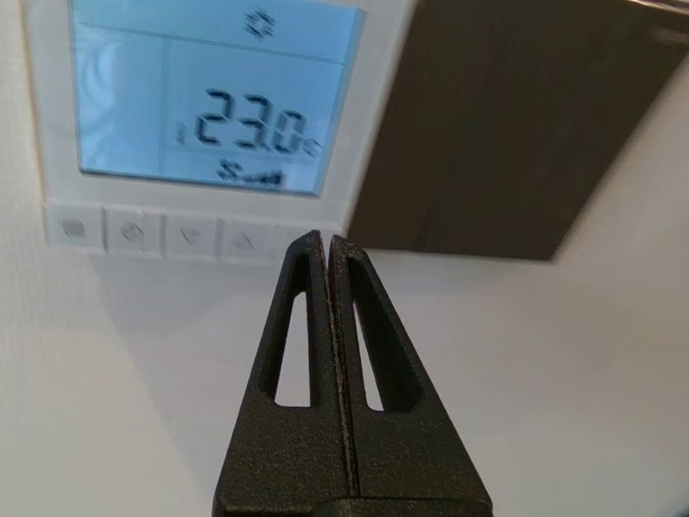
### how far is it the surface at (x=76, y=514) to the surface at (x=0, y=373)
Somewhere around 9.6 centimeters.

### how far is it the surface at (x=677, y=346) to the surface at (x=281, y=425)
Somewhere around 22.9 centimeters.

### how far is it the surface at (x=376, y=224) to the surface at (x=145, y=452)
Somewhere around 14.8 centimeters.

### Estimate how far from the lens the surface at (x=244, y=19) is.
11.4 centimeters.

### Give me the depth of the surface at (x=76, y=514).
23.3 centimeters.

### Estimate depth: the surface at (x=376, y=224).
Maybe 16.5 centimeters.

